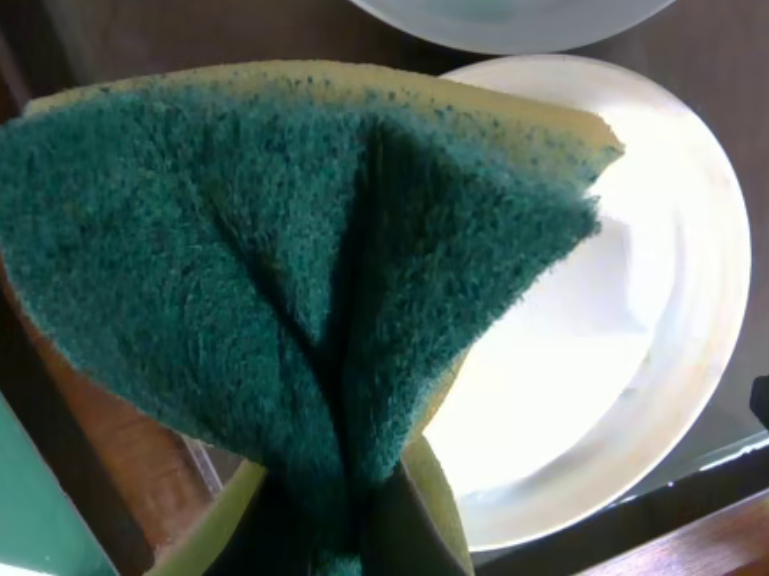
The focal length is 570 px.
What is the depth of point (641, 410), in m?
0.242
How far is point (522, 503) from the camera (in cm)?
24.6
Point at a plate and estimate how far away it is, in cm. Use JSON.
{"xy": [589, 380], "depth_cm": 23.7}
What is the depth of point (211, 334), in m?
0.070
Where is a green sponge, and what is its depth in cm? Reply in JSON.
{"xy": [276, 223], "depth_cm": 6.6}
